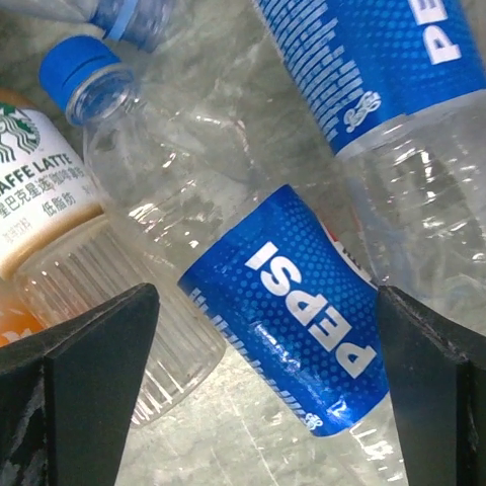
Query: In a vertically flipped version of this photo, is the blue cap near (80, 56) on the left or right?
a: left
b: right
Result: a
Query: Which half of the picture (right or left) would you mask so that the blue cap near (80, 56) disappears?
a: right
b: left
Result: b
